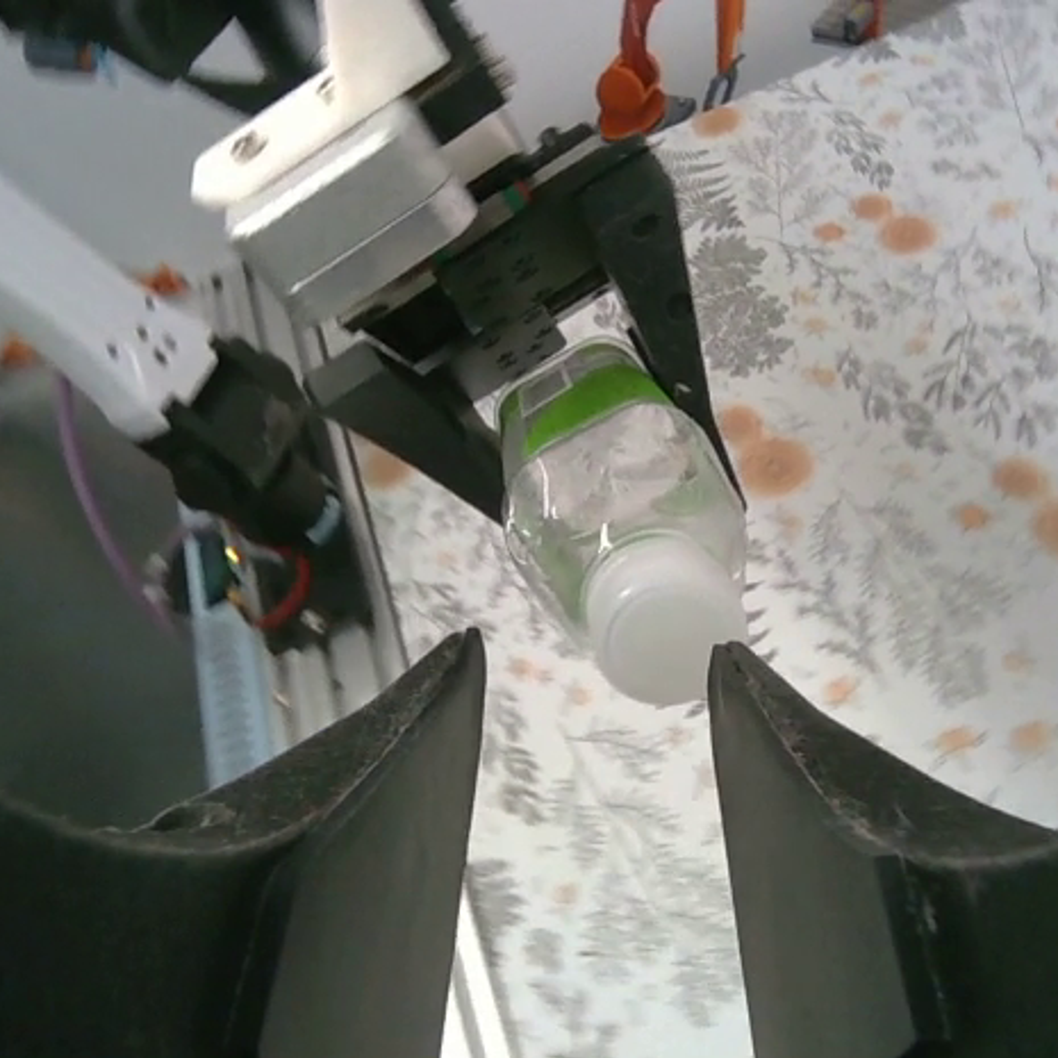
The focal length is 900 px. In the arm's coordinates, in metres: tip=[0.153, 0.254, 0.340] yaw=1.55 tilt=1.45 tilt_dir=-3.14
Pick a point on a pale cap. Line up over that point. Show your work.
Pale cap: at (665, 638)
Spot straight below the gripper: (740, 961)
Error right in the picture ≈ 0.009 m (as if seen from straight overhead; perspective puts the point's pixel left of the landing spot)
Error up in the picture ≈ 0.016 m
Picture right, in the arm's axes = (cos(yaw), sin(yaw)) = (cos(1.55), sin(1.55)) = (0.021, 1.000)
Picture up, in the arm's axes = (-sin(yaw), cos(yaw)) = (-1.000, 0.021)
Move = error right × picture right + error up × picture up = 0.009 × (0.021, 1.000) + 0.016 × (-1.000, 0.021) = (-0.016, 0.009) m
New position = tip + move = (0.153, 0.254) + (-0.016, 0.009) = (0.137, 0.263) m
Length of the move = √((-0.016)² + 0.009²) = 0.018 m
Lined up already (within 0.02 m)? 0.018 < 0.02, so yes
